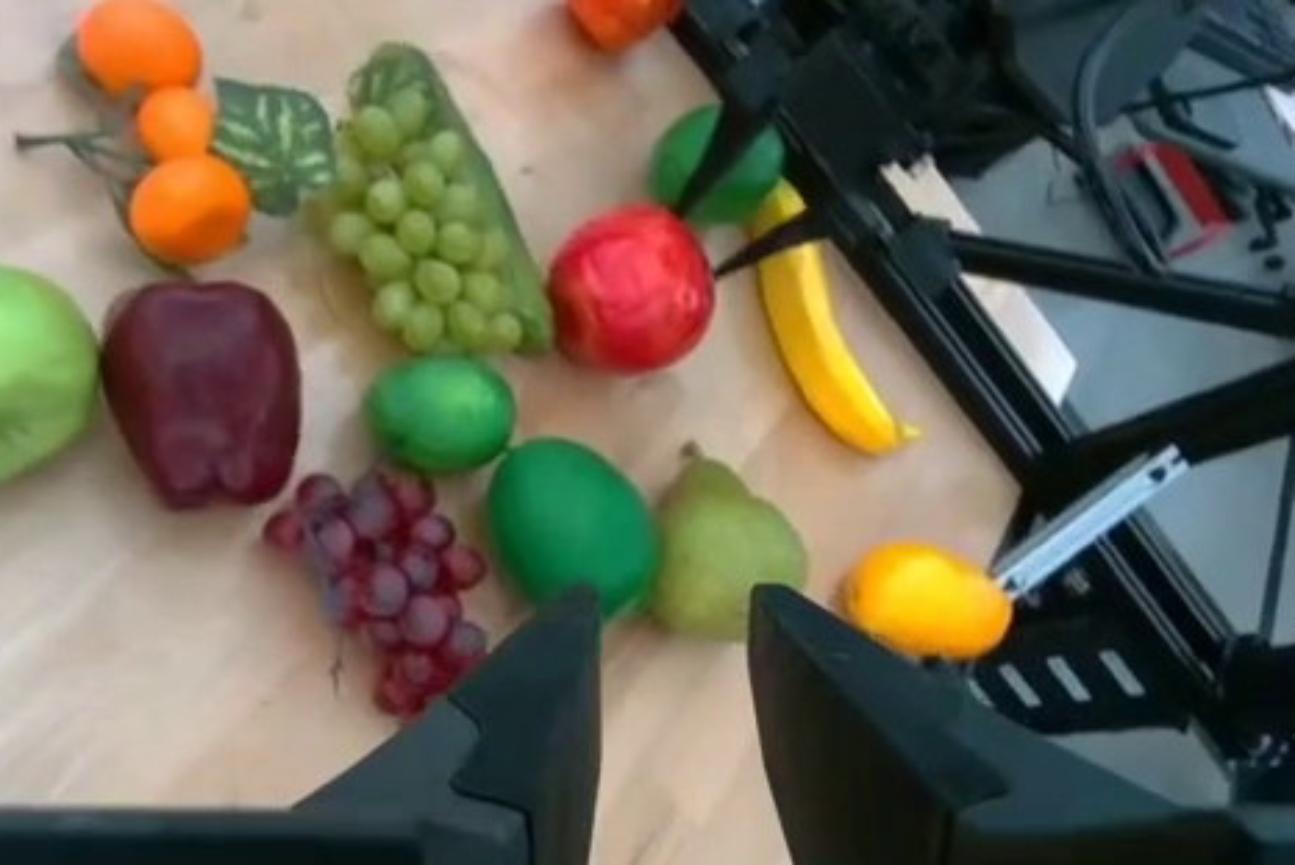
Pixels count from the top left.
If you stuck a marker halfway between the red fruit at (632,287) and the yellow banana, which side of the marker would the red fruit at (632,287) be on, left or right? -> left
Say someone nudges the yellow banana straight toward the middle of the picture. Would it slide right or left? -> left
